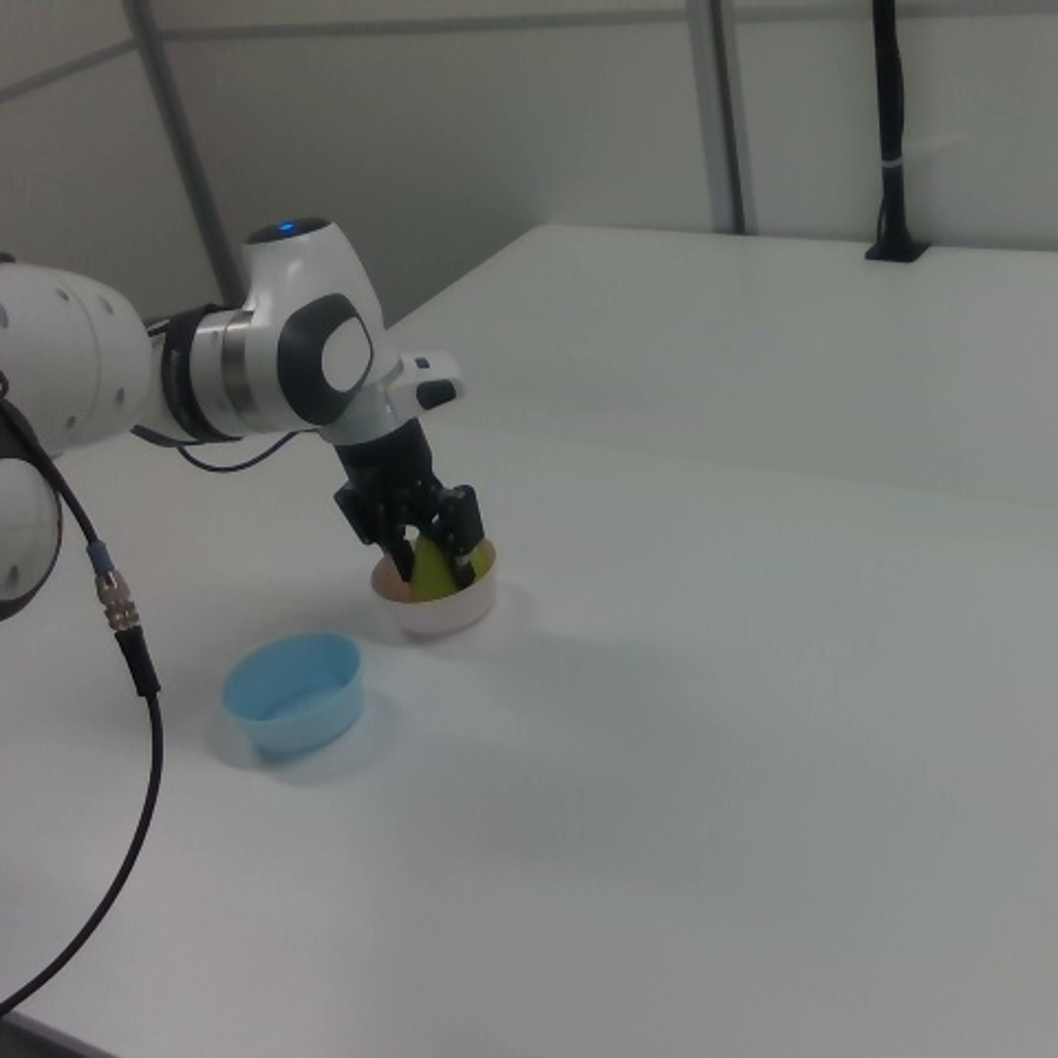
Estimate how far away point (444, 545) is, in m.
1.20
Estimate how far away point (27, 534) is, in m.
0.64
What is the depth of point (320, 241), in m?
1.04
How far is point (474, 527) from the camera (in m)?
1.20
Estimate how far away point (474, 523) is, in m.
1.20
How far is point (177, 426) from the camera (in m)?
1.02
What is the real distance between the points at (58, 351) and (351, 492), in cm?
49.2
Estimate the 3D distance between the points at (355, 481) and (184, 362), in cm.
20.0
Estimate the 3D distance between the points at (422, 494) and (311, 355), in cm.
21.2
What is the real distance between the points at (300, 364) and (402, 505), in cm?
22.0
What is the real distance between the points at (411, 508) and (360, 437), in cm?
9.1
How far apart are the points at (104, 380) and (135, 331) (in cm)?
4.4
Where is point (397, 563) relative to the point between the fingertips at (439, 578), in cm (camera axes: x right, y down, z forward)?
-3.8, -1.5, -0.6
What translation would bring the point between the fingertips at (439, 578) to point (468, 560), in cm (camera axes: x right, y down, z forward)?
3.2, -1.7, -3.1
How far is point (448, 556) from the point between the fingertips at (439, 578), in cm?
5.3
